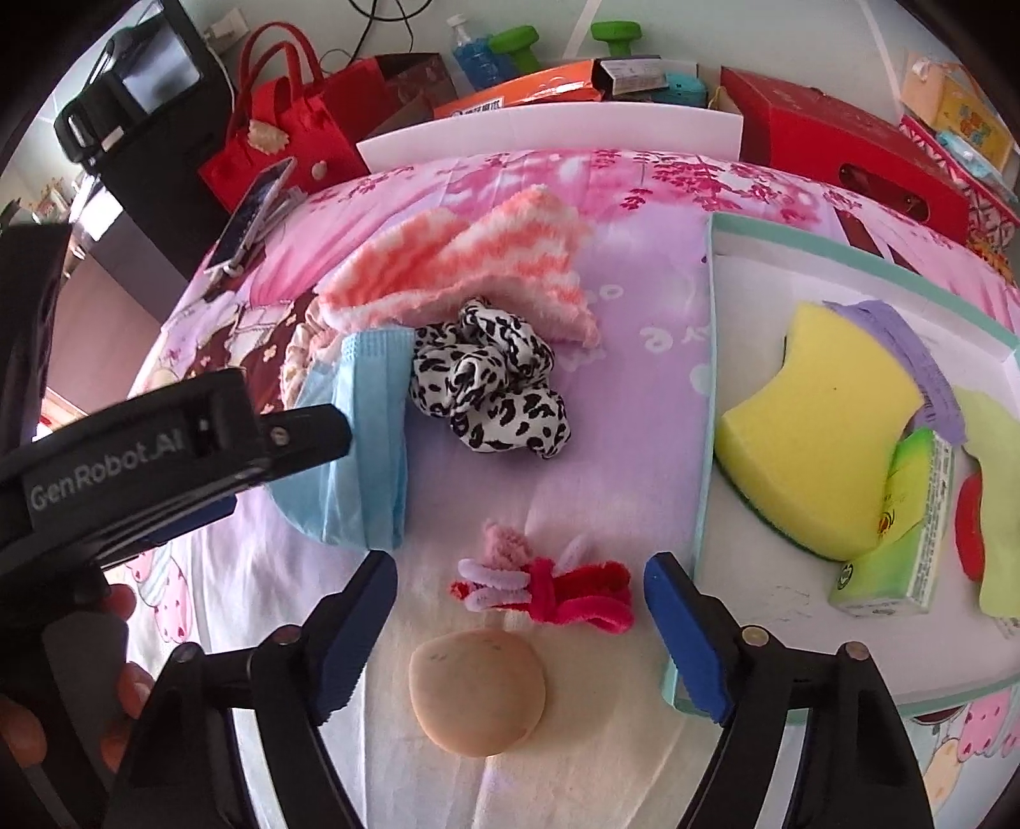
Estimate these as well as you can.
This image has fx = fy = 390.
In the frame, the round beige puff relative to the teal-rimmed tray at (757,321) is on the left.
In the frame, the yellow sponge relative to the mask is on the right.
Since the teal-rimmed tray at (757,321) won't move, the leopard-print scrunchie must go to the right in the image to meet it.
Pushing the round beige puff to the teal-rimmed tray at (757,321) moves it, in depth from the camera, farther
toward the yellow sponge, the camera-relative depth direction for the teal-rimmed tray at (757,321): closer
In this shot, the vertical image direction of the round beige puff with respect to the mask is down.
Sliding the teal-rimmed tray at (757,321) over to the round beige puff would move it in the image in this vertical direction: down.
